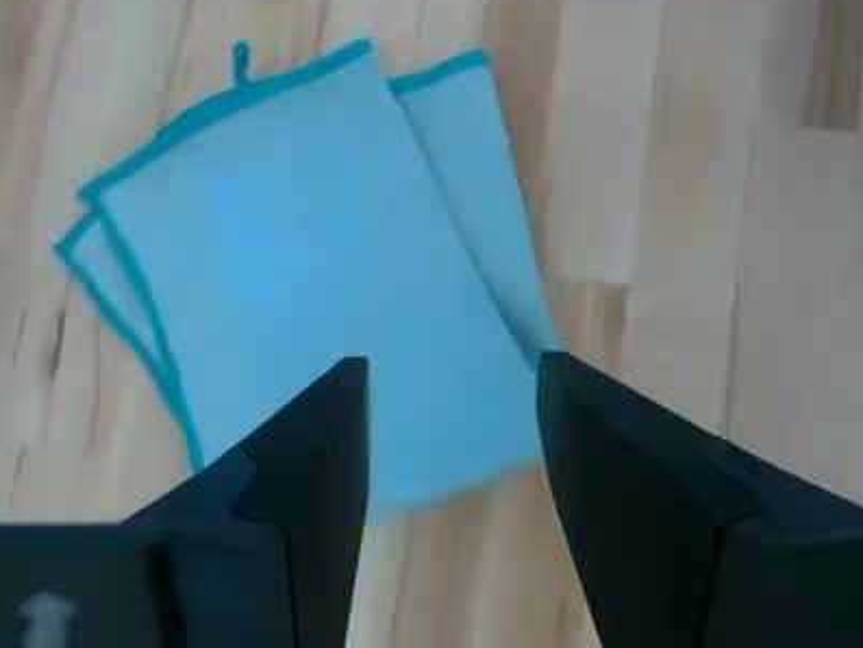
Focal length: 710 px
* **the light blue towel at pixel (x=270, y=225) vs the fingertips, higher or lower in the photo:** higher
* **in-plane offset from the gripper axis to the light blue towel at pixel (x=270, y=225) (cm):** left: 6.4, down: 3.9
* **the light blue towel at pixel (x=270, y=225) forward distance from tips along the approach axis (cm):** 21.6
